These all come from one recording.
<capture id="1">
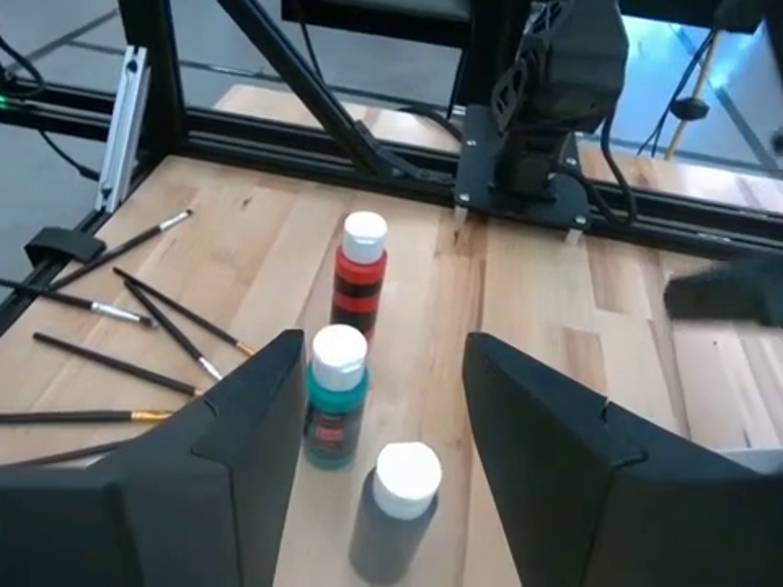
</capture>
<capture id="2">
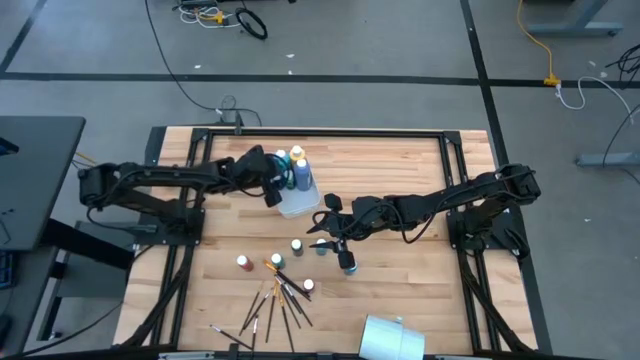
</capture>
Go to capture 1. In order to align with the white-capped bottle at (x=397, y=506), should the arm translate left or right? right
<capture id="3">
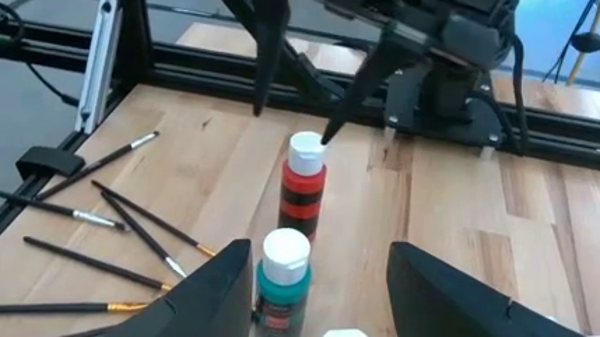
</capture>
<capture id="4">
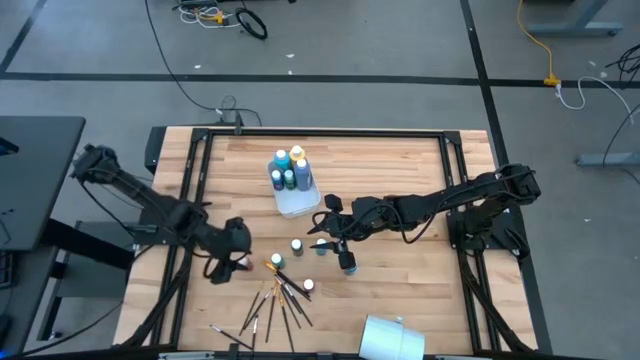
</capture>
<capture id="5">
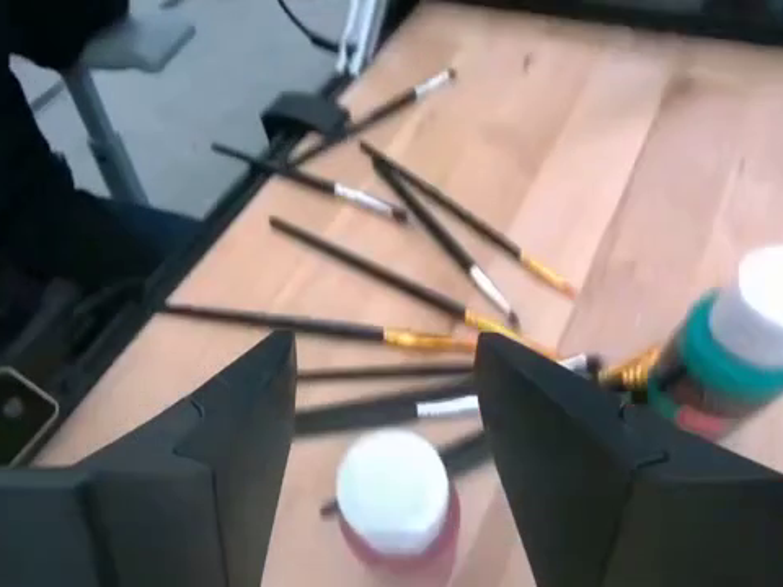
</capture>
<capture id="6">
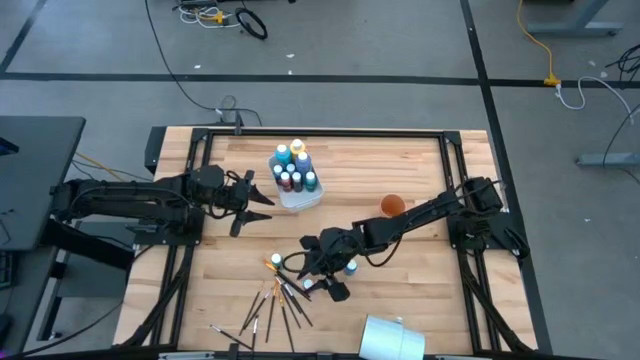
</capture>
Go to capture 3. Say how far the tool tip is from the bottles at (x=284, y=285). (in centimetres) 16.1 centimetres
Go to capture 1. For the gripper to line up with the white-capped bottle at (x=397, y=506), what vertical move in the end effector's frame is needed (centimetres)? down: 10.0 centimetres
